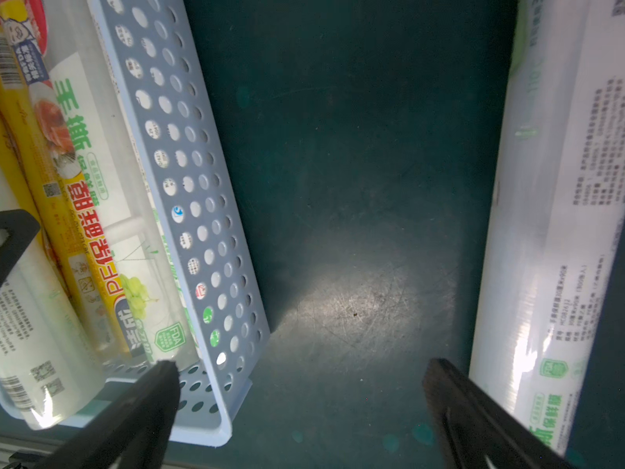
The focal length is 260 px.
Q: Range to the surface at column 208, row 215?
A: 16.5 centimetres
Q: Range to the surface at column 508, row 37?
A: 15.5 centimetres
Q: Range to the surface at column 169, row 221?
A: 13.1 centimetres
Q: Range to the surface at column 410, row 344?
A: 20.9 centimetres
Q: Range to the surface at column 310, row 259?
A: 21.1 centimetres
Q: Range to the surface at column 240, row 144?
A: 20.2 centimetres
